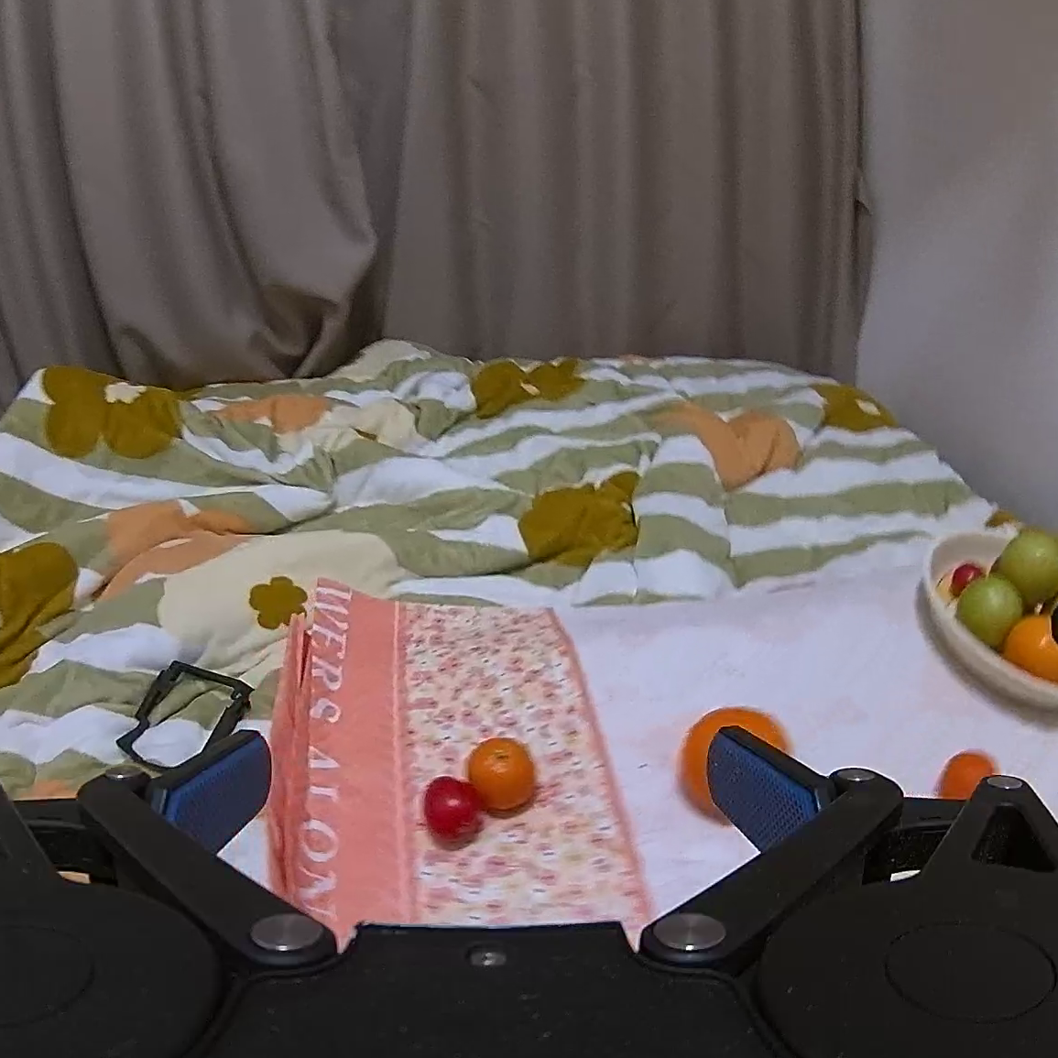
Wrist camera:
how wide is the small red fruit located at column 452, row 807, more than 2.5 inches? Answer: no
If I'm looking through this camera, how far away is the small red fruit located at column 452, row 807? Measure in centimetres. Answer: 32.1 centimetres
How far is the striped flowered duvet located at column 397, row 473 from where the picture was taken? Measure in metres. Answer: 0.946 metres
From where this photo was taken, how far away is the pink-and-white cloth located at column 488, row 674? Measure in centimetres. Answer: 42.4 centimetres
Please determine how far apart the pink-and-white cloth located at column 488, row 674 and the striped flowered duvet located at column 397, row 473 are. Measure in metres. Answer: 0.577 metres
